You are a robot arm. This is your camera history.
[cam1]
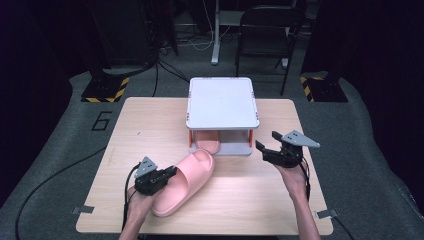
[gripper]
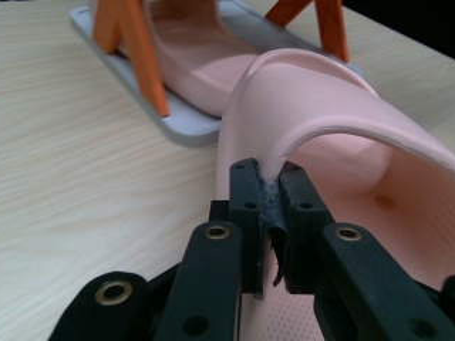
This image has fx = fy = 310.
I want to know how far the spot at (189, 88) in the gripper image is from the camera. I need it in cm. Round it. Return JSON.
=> {"estimate_cm": 24}
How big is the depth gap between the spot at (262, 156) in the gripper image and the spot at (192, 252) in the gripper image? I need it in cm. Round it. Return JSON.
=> {"estimate_cm": 4}
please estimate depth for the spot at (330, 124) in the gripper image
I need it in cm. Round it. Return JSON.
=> {"estimate_cm": 10}
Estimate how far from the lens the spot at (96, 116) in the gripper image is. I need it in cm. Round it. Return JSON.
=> {"estimate_cm": 25}
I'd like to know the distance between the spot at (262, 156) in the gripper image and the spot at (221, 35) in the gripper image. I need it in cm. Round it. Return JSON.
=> {"estimate_cm": 22}
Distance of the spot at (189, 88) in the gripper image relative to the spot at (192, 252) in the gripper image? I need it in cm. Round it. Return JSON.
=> {"estimate_cm": 20}
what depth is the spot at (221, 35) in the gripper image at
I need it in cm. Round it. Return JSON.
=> {"estimate_cm": 29}
